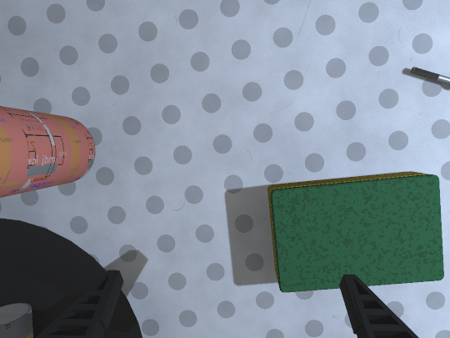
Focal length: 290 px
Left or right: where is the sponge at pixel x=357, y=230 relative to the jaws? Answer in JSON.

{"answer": "right"}

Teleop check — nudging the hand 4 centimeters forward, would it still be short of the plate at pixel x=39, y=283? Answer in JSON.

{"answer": true}

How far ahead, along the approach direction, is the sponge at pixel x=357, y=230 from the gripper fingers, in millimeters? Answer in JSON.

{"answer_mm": 58}

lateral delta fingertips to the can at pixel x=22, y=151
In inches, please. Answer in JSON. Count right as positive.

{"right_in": -4.4}

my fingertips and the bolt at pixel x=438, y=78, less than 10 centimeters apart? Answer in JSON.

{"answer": false}

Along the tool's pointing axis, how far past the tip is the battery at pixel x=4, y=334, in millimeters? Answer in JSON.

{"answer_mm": 17}

